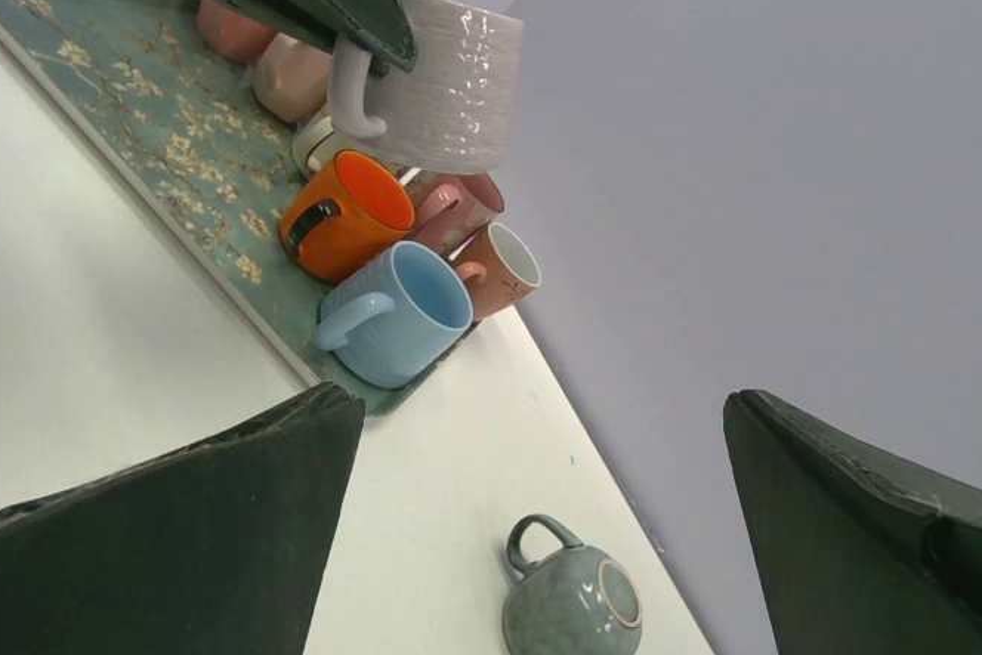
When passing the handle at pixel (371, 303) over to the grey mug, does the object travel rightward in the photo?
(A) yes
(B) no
A
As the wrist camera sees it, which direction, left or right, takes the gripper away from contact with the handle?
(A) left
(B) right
B
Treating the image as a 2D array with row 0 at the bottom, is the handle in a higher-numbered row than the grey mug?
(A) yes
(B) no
A
